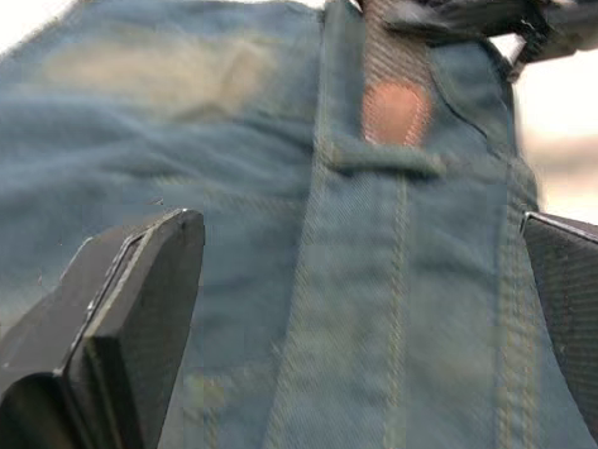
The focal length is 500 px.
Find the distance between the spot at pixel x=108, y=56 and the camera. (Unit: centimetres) That's 39.9 centimetres.
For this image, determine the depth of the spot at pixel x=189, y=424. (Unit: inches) About 8.0 inches from the camera.
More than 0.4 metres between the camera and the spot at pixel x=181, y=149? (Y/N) N
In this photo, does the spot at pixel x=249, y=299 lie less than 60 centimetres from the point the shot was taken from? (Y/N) Y
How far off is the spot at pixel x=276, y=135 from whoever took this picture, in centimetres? The spot at pixel x=276, y=135 sits about 32.1 centimetres away.
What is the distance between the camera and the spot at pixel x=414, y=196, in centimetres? It's 25.6 centimetres away.
